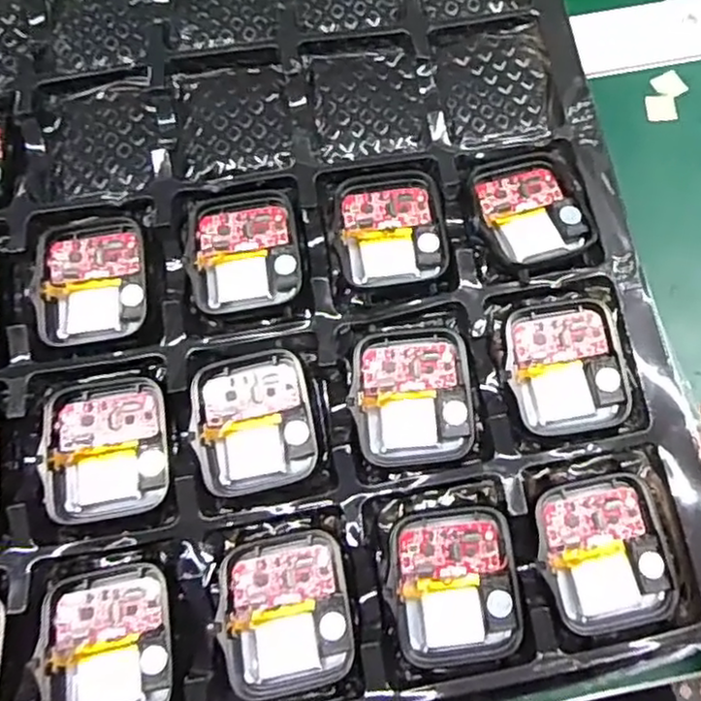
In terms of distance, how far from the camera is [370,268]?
0.231 meters

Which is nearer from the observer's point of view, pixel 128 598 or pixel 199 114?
pixel 128 598

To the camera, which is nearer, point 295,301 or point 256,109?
point 295,301

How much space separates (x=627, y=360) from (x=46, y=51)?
0.250 metres

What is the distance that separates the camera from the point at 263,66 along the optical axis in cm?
26.4

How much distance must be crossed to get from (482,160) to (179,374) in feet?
0.418

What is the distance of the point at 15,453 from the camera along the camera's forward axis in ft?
0.755

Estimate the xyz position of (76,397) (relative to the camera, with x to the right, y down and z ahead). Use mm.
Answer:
(-87, 14, 234)

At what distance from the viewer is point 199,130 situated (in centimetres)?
25.8

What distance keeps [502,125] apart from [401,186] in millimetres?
47

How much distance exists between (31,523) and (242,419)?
0.069 meters

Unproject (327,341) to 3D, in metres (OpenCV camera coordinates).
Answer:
(-0.007, -0.004, 0.226)

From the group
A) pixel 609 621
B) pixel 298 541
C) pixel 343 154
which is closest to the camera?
pixel 609 621

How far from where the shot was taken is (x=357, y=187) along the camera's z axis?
238 mm

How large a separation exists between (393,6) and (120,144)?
4.73 inches

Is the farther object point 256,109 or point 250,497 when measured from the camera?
point 256,109

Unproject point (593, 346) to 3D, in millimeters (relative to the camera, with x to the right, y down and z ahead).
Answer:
(80, -2, 215)

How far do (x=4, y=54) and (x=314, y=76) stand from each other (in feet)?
0.409

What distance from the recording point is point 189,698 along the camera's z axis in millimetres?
205

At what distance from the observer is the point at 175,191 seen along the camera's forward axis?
24.1cm

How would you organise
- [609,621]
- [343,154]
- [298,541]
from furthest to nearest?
[343,154]
[298,541]
[609,621]

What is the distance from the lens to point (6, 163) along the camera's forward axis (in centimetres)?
25.9

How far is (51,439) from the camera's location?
227mm
